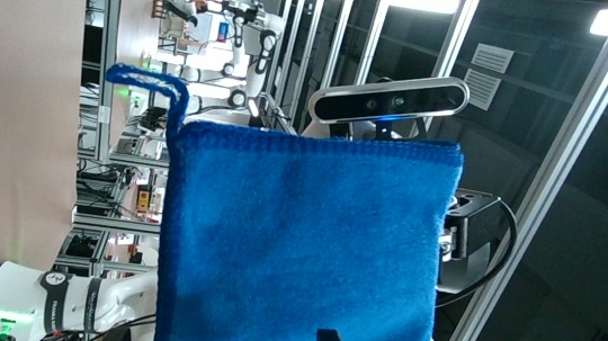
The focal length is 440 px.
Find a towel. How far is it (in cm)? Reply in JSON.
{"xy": [294, 236], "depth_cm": 16.0}
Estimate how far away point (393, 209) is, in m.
0.170
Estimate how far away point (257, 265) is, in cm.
15.9
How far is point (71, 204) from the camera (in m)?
1.492
